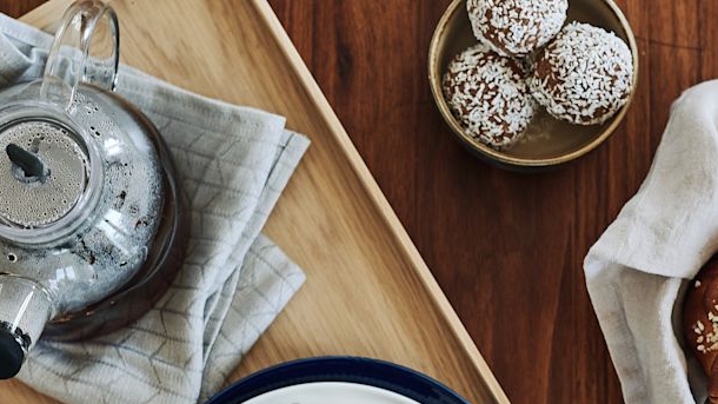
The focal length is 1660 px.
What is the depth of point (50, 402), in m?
0.822
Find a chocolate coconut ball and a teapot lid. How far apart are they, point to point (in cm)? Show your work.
Chocolate coconut ball: at (487, 97), depth ≈ 84.0 cm
Teapot lid: at (30, 173), depth ≈ 69.5 cm
Difference in the image plane ≈ 20.5 cm
Depth difference = 84.0 − 69.5 = 14.5 cm
Distance = √(difference in the image plane² + depth difference²) = √(20.5² + 14.5²) = 25.1 cm
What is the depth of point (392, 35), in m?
0.889
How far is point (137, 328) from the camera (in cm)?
81.2
